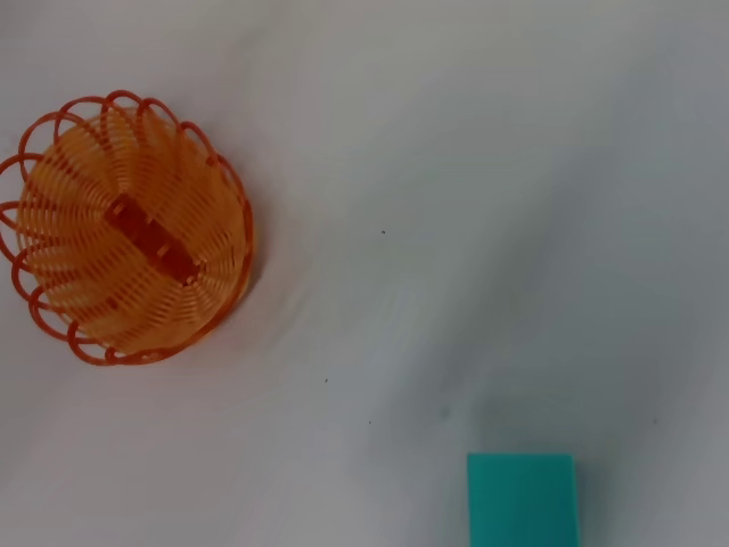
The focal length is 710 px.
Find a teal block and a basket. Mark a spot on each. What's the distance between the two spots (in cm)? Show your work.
Teal block: pixel (522, 495), depth ≈ 28.5 cm
Basket: pixel (142, 272), depth ≈ 37.8 cm
Difference across the image ≈ 19.9 cm
Depth difference = 37.8 - 28.5 = 9.3 cm
Total distance = √(difference across the image² + depth difference²) = √(19.9² + 9.3²) = 22.0 cm
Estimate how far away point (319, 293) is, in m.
0.36
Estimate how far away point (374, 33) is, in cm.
37.9
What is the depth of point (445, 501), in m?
0.33
